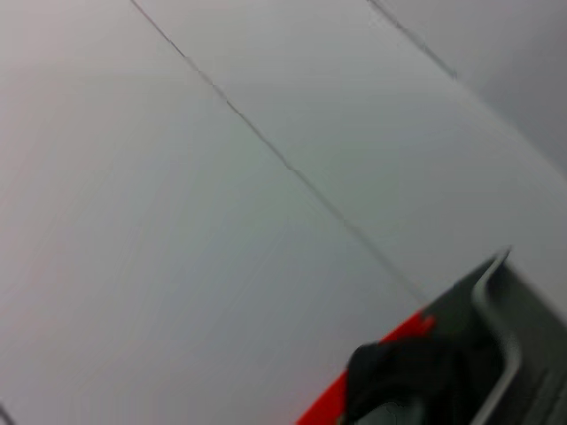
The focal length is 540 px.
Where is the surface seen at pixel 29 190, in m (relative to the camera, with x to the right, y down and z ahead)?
(-0.230, -0.023, 0.506)

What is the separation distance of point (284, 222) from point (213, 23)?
0.935 feet

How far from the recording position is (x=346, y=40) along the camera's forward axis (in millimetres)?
707

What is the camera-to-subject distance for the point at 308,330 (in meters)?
0.503

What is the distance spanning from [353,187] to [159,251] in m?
0.222

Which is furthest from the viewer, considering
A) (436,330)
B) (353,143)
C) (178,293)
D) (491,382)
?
(353,143)

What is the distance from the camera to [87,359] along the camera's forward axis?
45.3 centimetres

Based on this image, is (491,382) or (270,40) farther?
(270,40)

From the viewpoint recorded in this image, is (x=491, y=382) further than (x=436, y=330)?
No

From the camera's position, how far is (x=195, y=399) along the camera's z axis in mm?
456

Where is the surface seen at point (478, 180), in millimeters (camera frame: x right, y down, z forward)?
(241, -42, 651)

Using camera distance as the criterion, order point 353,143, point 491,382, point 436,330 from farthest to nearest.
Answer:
point 353,143 → point 436,330 → point 491,382

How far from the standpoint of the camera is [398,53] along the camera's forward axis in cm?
71.4

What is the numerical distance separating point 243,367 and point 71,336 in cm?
14.8

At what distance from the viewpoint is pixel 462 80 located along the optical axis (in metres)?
0.705

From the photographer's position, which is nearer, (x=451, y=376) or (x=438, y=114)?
(x=451, y=376)

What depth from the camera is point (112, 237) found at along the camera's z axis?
50.1 cm

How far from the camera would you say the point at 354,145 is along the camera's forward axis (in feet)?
2.048

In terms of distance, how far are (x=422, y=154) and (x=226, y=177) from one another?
247 mm

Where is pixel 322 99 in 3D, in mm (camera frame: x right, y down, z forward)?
(53, -139, 647)

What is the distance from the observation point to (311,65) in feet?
2.208

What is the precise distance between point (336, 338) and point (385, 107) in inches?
12.22

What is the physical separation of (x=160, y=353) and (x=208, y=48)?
0.363m
